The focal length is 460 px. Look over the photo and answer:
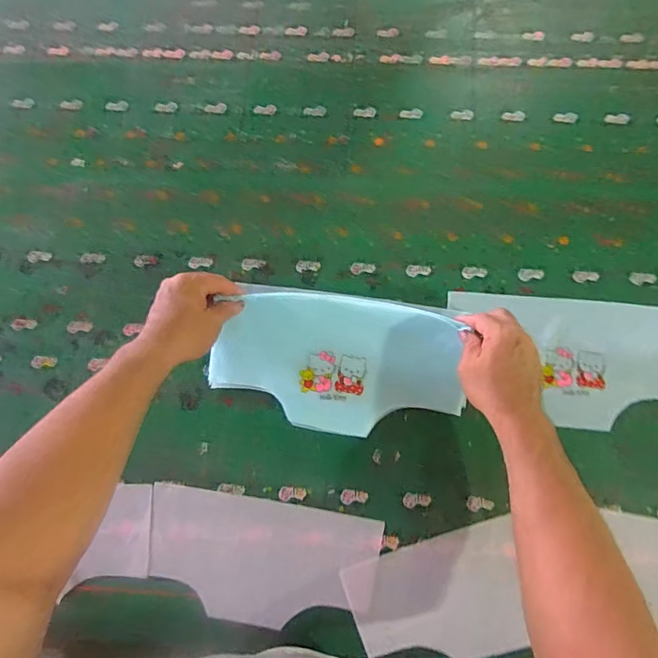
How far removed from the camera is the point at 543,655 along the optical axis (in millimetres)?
374

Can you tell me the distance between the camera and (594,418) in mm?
568

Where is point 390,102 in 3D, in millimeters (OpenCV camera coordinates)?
(96, -349, 728)

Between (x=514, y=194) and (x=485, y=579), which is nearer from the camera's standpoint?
(x=485, y=579)

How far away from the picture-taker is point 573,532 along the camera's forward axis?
0.39 m

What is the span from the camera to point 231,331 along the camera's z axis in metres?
0.60

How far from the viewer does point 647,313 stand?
61.3 cm

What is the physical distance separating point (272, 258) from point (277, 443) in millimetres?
258

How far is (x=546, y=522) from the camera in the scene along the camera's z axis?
40.4 cm

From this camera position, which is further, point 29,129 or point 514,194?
point 29,129

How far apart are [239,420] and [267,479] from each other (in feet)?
0.27

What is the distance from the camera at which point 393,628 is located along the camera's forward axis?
516 millimetres

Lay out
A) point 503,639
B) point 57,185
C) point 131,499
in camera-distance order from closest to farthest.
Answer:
1. point 503,639
2. point 131,499
3. point 57,185

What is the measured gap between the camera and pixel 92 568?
54.4 cm

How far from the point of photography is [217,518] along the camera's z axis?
0.55 m

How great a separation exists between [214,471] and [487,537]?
343 mm

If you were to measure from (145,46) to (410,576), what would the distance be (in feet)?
2.95

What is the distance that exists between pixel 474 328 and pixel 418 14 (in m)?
0.57

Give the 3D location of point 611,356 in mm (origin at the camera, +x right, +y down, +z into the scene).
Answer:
(370, 37, 595)

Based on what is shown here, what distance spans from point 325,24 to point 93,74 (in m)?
0.38

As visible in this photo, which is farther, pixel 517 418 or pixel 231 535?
pixel 231 535

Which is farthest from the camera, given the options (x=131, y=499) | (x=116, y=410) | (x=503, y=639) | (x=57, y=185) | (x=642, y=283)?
(x=57, y=185)

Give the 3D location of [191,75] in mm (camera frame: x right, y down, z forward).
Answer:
(-220, -403, 759)
